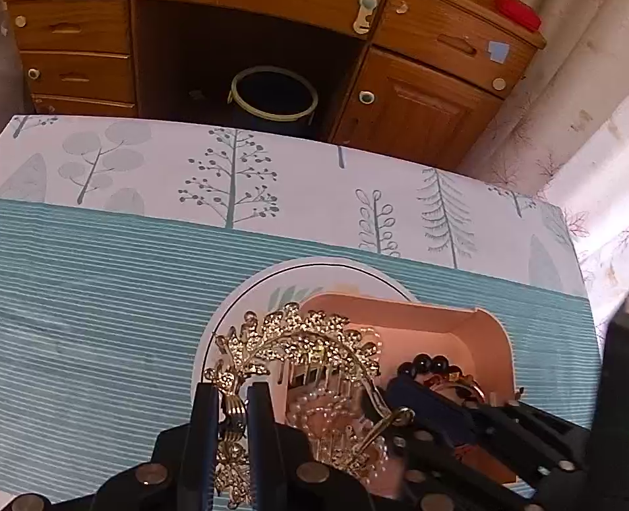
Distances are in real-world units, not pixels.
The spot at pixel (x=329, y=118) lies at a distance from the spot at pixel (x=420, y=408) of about 37.0 inches.
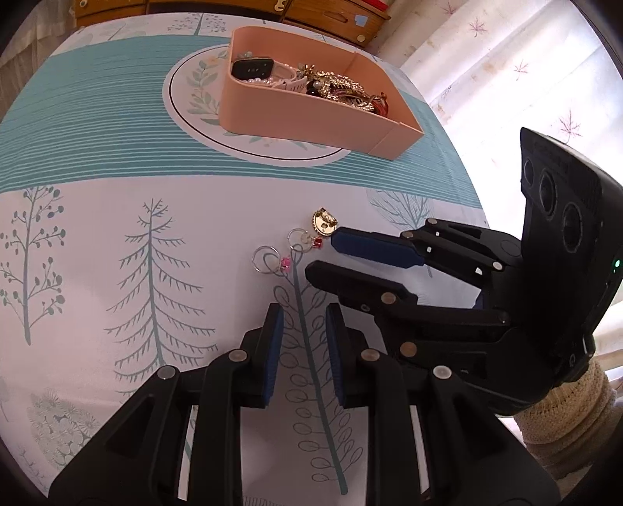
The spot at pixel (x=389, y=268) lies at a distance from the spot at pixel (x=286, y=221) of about 3.5 inches.
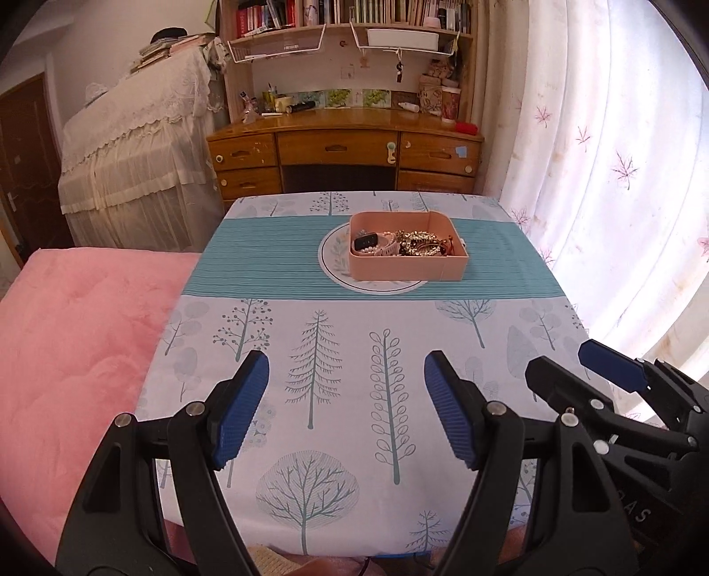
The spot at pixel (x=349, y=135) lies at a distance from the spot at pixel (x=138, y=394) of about 42.0 inches.
